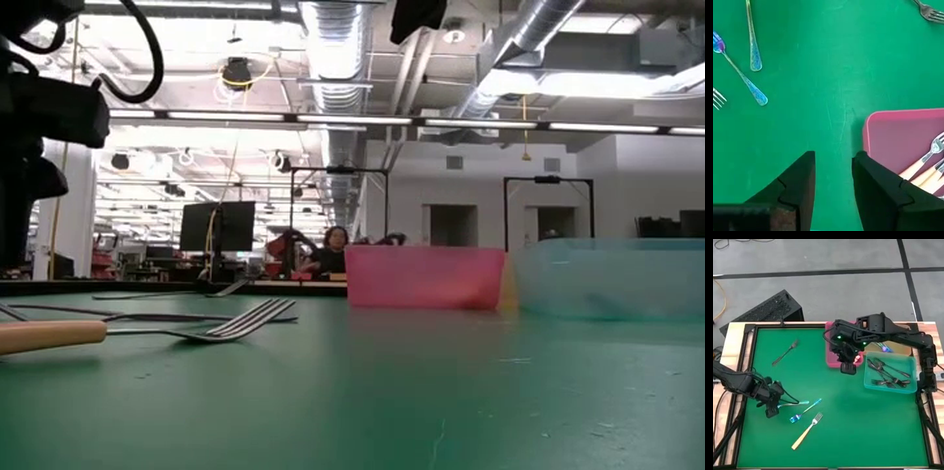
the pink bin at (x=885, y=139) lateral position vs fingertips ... 0.112 m right
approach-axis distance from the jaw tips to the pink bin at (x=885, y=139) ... 0.254 m
